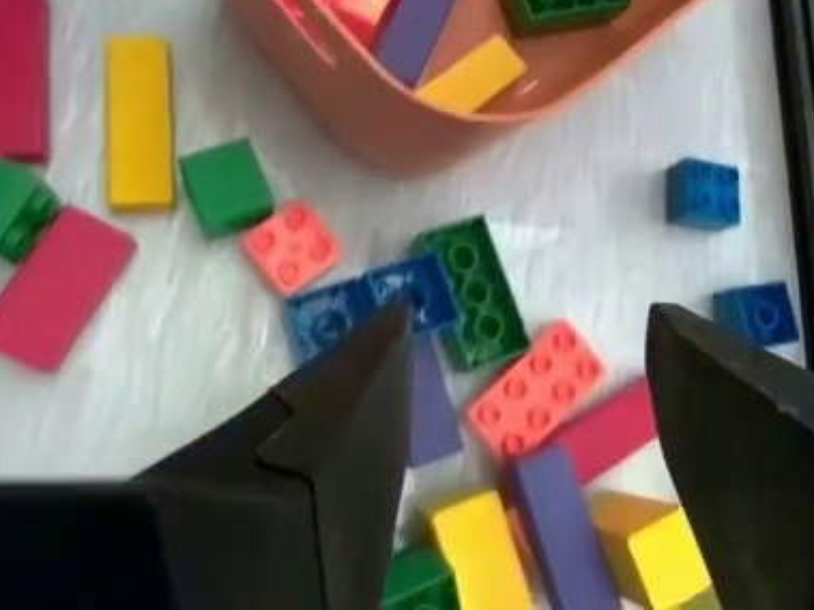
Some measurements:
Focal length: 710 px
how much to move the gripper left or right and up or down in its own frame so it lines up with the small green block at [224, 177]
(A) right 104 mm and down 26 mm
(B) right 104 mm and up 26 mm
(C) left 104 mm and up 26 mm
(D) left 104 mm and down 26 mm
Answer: (D) left 104 mm and down 26 mm
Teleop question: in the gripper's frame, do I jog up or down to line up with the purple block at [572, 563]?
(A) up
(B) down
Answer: (B) down
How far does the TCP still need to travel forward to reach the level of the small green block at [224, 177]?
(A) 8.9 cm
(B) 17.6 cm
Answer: (B) 17.6 cm
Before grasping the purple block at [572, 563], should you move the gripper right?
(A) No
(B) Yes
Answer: (B) Yes
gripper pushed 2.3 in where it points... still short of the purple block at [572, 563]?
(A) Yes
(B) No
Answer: (A) Yes
